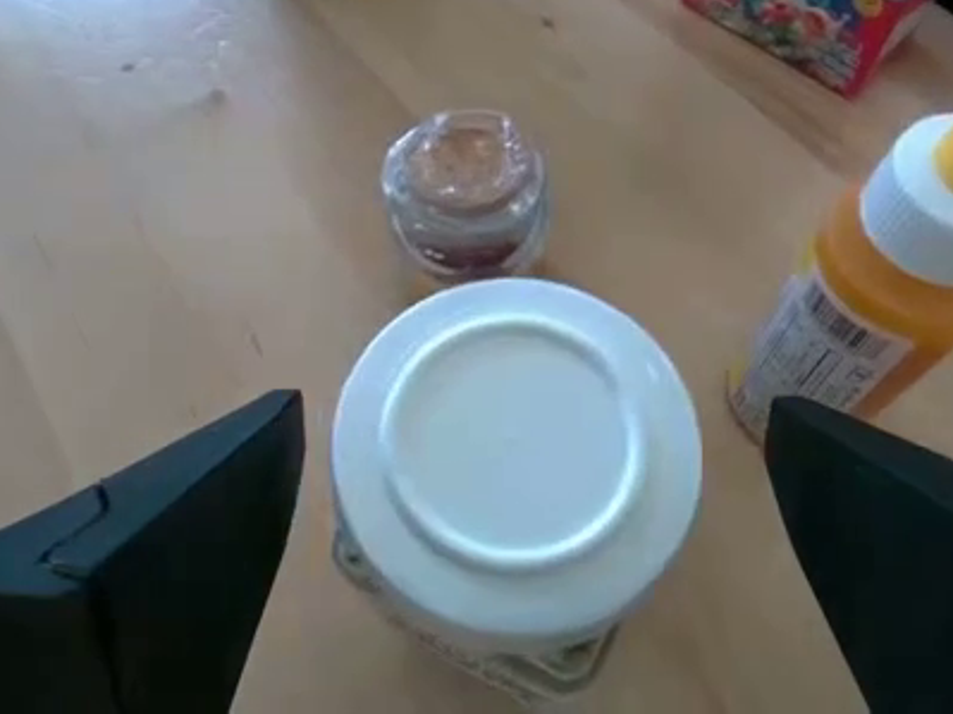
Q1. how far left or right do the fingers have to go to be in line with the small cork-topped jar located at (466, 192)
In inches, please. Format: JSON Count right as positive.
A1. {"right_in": -0.4}

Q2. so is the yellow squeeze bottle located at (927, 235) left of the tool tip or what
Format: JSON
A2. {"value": false}

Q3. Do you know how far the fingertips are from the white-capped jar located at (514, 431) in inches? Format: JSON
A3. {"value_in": 0.7}

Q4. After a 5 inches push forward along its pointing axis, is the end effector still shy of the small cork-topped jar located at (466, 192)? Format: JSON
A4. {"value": false}

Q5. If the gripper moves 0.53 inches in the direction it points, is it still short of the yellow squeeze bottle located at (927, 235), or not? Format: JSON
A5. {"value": true}

